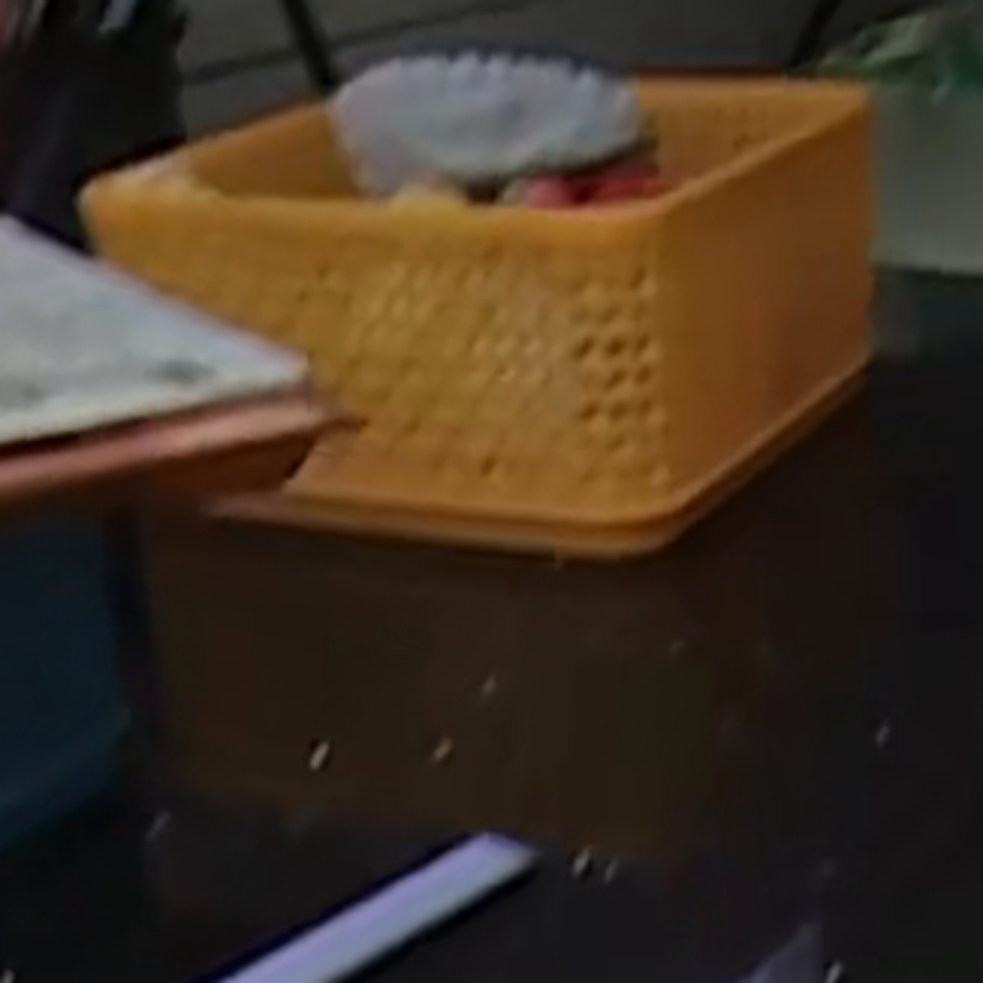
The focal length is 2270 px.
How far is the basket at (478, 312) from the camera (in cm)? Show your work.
Edges: (91, 248), (875, 248)
Physical span: about 16.5 cm
Apparent span = 875 - 91 = 784 px
Depth = focal length * physical span / apparent span = 2270 * 16.5 / 784 = 47.8 cm
